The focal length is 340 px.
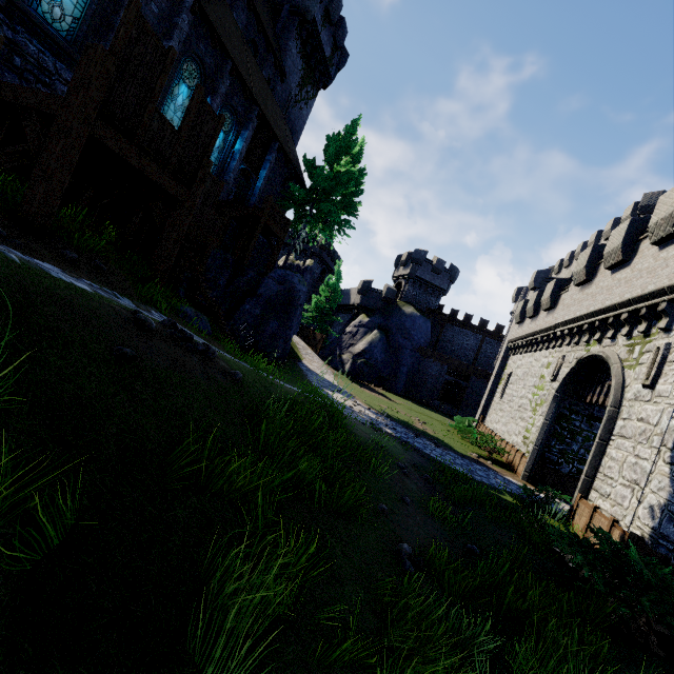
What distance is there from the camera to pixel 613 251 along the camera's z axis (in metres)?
14.4

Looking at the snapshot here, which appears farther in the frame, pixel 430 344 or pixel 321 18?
pixel 430 344

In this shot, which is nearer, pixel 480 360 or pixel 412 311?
pixel 412 311

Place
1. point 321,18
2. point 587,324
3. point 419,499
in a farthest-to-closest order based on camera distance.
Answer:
1. point 321,18
2. point 587,324
3. point 419,499

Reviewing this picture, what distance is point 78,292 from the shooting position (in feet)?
12.3

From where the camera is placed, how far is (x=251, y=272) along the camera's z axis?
21.6 m

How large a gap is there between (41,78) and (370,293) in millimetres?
35063

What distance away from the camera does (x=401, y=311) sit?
40.2 m

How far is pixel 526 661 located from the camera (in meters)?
4.09

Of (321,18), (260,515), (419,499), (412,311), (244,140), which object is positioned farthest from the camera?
(412,311)

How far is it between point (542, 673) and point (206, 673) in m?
4.57

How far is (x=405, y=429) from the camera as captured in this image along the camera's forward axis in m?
17.8

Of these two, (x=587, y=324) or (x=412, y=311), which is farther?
(x=412, y=311)

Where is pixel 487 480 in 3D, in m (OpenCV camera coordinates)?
(5.97, 5.72, 13.41)

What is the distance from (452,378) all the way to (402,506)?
106 feet

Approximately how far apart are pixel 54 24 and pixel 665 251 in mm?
21294

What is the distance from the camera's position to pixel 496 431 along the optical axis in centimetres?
2409

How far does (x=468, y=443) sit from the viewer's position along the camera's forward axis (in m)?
21.3

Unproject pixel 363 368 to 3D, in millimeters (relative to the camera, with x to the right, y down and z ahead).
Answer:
(2834, 3278, 35562)

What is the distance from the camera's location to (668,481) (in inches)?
339

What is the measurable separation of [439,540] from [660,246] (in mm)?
13047

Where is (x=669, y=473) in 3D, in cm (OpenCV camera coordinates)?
(855, 351, 867)

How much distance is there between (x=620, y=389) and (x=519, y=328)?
1585 cm
